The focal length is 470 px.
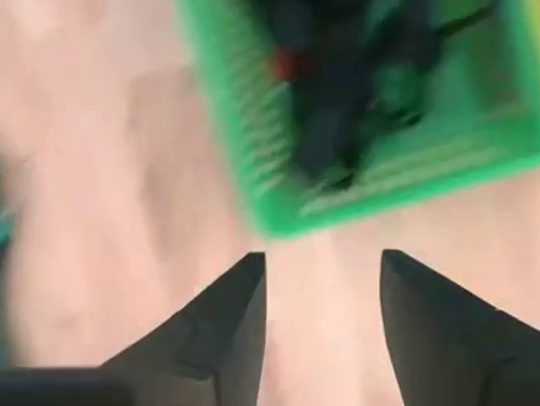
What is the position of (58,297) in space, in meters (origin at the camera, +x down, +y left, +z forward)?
(0.053, 0.117, 0.265)

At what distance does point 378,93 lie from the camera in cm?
17.6

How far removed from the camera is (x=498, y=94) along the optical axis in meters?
0.189

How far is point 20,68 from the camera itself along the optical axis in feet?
0.814

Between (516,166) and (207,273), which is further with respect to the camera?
(207,273)

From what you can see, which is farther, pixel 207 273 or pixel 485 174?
pixel 207 273

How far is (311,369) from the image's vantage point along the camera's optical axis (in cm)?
24.3

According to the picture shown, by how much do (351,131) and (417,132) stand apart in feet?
0.136

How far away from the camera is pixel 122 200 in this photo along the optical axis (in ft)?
0.815

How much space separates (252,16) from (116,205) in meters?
0.122

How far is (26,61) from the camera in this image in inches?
9.72

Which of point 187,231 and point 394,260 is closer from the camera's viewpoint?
point 394,260

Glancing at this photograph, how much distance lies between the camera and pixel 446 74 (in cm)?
19.5

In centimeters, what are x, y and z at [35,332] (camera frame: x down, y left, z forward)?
(7.4, 13.3, 27.2)

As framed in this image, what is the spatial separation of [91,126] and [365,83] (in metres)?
0.148

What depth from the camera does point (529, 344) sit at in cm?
6.4

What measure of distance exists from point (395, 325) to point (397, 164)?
105 millimetres

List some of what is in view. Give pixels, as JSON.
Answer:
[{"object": "dark cables", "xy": [339, 99]}]
